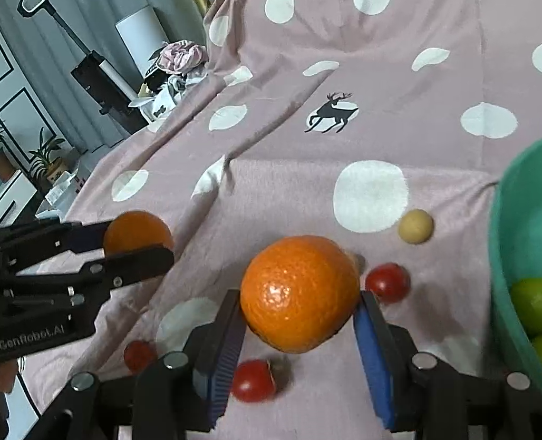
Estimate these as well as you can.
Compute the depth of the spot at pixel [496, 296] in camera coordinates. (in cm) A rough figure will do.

around 11 cm

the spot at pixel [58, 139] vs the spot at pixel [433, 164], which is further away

the spot at pixel [58, 139]

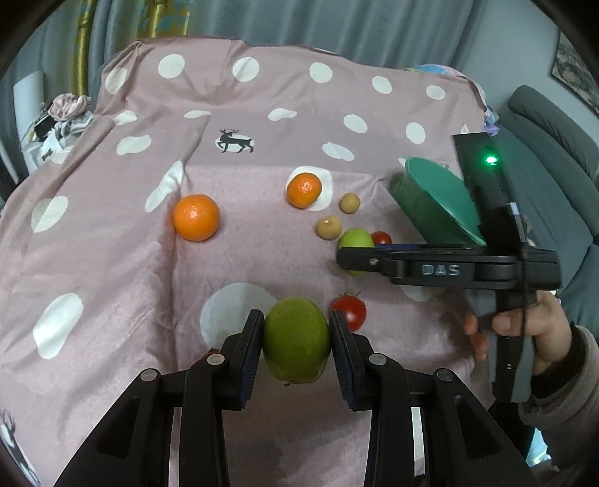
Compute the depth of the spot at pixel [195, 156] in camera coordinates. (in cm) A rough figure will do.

around 28 cm

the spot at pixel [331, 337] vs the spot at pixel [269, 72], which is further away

the spot at pixel [269, 72]

